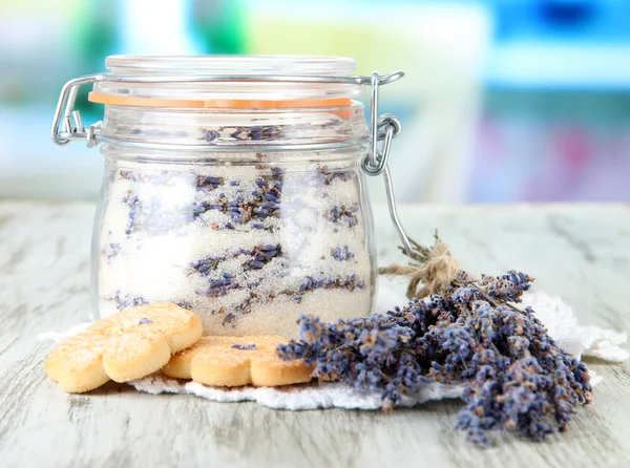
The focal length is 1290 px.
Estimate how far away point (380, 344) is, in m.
0.420
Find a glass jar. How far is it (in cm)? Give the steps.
Location: (232, 188)
Opposite edges: (53, 134), (396, 219)
Apparent size = √((396 - 53)² + (219 - 134)²) = 353 px
Real size ≈ 13.0 cm
Depth = focal length · real size / apparent size = 1290 · 13.0 / 353 = 47.5 cm
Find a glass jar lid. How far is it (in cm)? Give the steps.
Location: (227, 81)
Opposite edges: (95, 85), (363, 83)
Apparent size = √((363 - 95)² + (85 - 83)²) = 268 px
Real size ≈ 9.9 cm
Depth = focal length · real size / apparent size = 1290 · 9.9 / 268 = 47.7 cm
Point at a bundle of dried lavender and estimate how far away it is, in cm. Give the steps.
Location: (455, 351)
Opposite edges: (301, 317), (587, 378)
Apparent size = √((587 - 301)² + (378 - 317)²) = 292 px
Real size ≈ 9.7 cm
Depth = focal length · real size / apparent size = 1290 · 9.7 / 292 = 42.9 cm
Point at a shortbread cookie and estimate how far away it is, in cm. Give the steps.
Location: (122, 347)
Opposite edges: (48, 375), (200, 320)
Apparent size = √((200 - 48)² + (375 - 320)²) = 162 px
Real size ≈ 5.5 cm
Depth = focal length · real size / apparent size = 1290 · 5.5 / 162 = 43.8 cm
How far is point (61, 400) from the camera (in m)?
0.447
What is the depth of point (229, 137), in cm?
46.7
